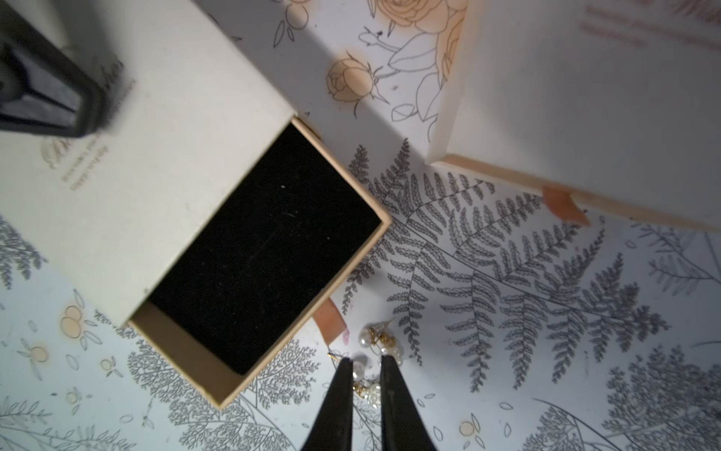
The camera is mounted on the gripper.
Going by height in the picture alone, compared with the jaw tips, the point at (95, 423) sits lower.
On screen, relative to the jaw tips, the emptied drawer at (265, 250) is higher.
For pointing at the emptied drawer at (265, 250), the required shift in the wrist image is up.
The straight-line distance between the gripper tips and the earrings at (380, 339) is 2.4 cm.
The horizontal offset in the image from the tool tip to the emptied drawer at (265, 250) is 3.8 cm left.
